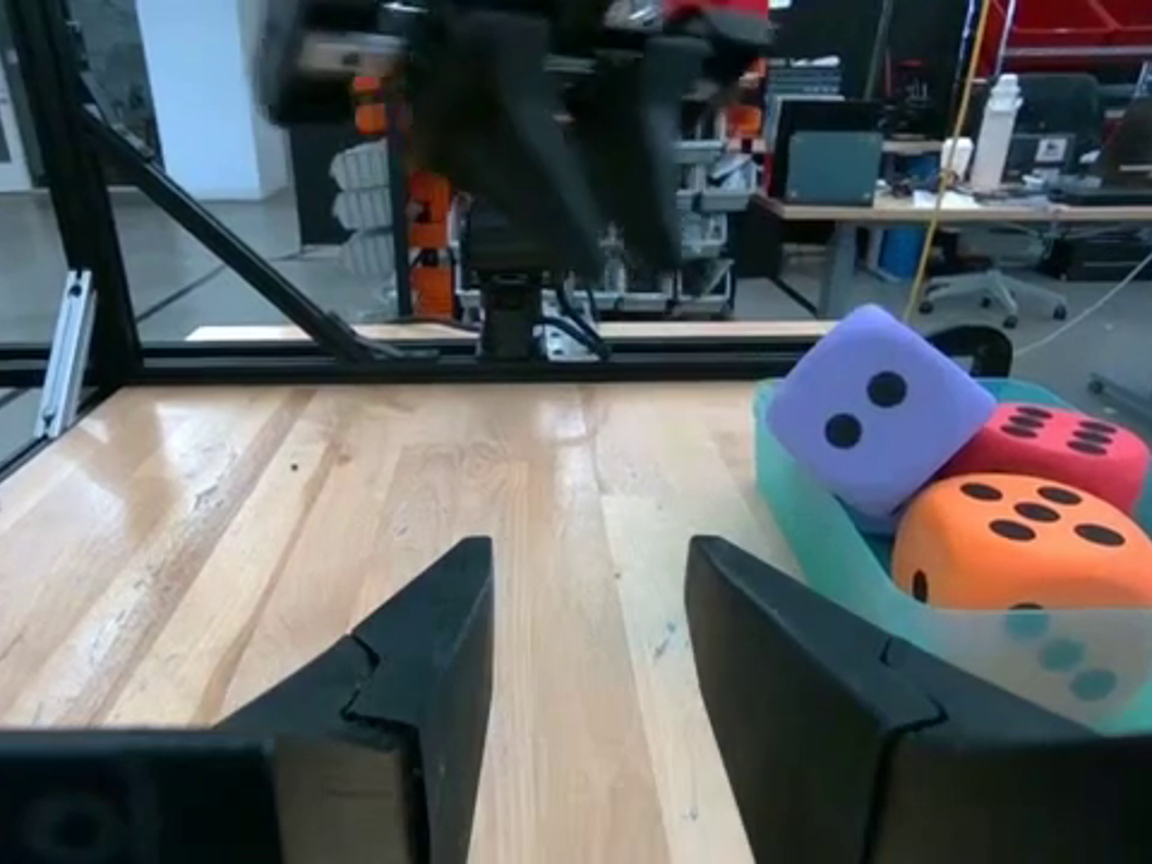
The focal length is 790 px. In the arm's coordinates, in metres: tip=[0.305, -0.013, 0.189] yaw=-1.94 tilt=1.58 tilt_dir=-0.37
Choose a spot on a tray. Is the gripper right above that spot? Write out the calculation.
Tray: pixel (824, 565)
Spot straight below the gripper: below the picture
Offset right in the picture ~ 0.145 m
Offset up in the picture ~ 0.254 m
Picture right, in the arm's axes = (cos(yaw), sin(yaw)) = (cos(-1.94), sin(-1.94)) = (-0.361, -0.933)
Picture up, in the arm's axes = (-sin(yaw), cos(yaw)) = (0.933, -0.361)
Move = offset right * picture right + offset up * picture up = 0.145 * (-0.361, -0.933) + 0.254 * (0.933, -0.361) = (0.185, -0.227) m
New position = tip + move = (0.305, -0.013) + (0.185, -0.227) = (0.490, -0.240) m
Length of the move = sqrt(0.185**2 + (-0.227)**2) = 0.293 m
Lined up (within 0.02 m)? 0.293 >= 0.02, so no
